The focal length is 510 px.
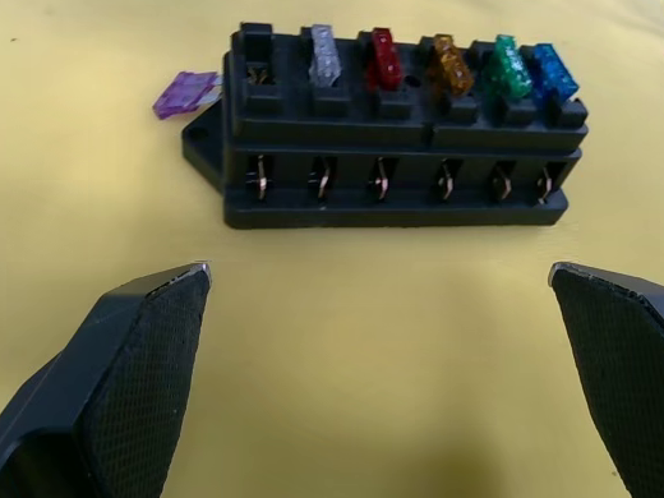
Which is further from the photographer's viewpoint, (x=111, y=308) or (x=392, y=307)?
(x=392, y=307)

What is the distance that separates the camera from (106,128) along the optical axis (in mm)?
138

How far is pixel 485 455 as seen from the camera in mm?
102

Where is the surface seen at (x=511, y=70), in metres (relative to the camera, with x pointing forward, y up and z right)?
(0.127, 0.045, 0.046)

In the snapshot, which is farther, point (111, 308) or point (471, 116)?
point (471, 116)

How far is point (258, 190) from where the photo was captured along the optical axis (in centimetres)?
12.4

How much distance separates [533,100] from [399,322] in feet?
0.223

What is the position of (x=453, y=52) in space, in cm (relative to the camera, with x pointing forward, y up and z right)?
(13.0, 5.1, 3.2)

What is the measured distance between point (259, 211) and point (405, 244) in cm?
4.1

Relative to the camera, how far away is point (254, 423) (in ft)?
0.317

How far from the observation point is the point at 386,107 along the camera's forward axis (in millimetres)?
118

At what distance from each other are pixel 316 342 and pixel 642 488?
6.4cm

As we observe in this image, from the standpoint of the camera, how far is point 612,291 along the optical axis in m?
0.081

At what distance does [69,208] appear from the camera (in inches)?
4.76

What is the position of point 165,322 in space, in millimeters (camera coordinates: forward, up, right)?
(78, -11, -26)

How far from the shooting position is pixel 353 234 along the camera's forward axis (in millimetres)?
135

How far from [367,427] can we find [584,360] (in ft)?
0.142

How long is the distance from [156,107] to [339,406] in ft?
0.321

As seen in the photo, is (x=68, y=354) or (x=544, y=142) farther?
(x=544, y=142)

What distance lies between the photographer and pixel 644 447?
0.238 feet

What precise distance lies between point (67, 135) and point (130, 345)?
9.1 cm
